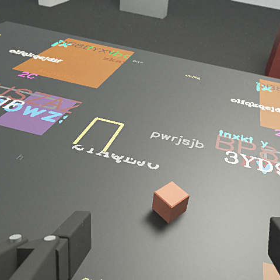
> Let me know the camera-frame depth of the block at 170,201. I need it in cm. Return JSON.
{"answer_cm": 20.2}
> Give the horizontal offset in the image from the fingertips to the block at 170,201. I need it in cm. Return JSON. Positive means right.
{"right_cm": -0.7}
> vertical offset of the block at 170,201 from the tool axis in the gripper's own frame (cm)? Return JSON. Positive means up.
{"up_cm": 0.5}
